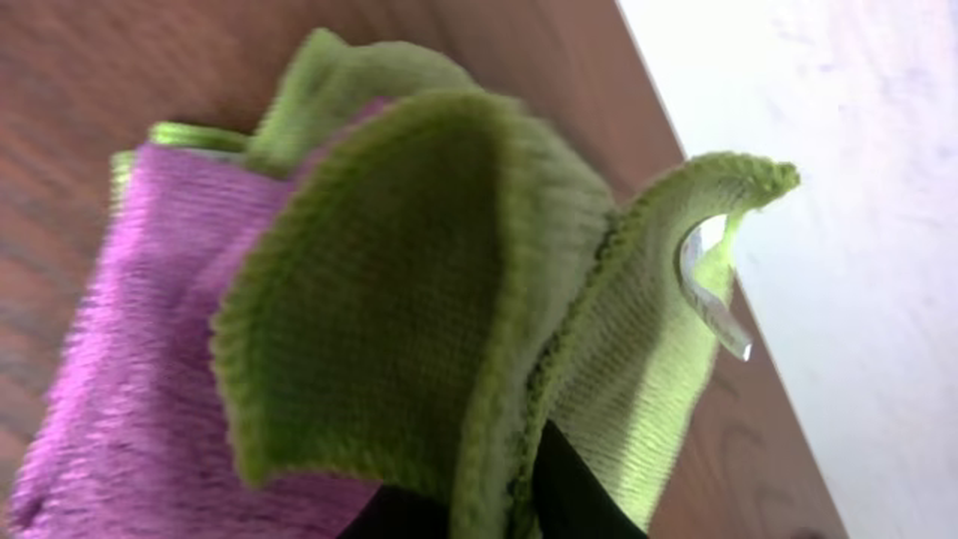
Prompt: How far is the pink-purple cloth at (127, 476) from the end effector fingertips? (in inches)
Response: 3.9 inches

